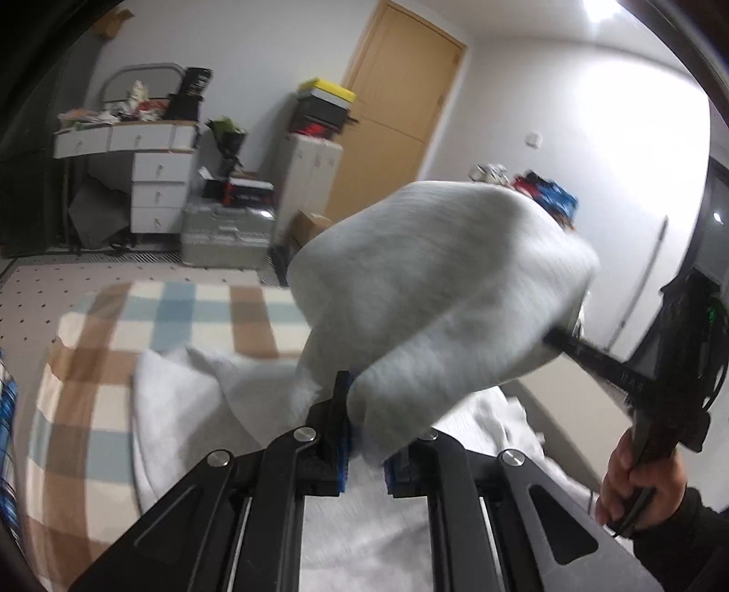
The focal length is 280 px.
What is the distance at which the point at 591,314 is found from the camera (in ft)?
3.618

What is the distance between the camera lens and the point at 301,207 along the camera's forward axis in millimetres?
1440

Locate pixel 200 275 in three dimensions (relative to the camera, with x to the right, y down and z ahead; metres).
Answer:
(-0.772, -0.172, 1.150)

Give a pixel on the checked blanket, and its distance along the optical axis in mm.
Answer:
[151, 314], 318 mm

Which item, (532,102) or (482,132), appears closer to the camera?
(532,102)

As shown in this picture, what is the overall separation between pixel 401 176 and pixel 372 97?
2.388ft

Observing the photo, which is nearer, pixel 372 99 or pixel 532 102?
pixel 532 102

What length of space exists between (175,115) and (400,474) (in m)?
1.633

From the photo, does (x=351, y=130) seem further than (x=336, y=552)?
Yes

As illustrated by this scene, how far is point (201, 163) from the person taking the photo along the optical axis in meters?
1.300

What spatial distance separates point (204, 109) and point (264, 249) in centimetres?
105.6

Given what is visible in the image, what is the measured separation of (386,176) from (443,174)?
463 millimetres

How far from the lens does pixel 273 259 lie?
4.869 ft

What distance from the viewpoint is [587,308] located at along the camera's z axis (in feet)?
3.666

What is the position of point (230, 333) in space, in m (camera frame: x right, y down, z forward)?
(-0.188, 0.029, 0.363)

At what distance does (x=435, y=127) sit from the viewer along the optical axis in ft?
6.378

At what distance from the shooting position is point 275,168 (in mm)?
1479

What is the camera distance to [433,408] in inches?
3.08
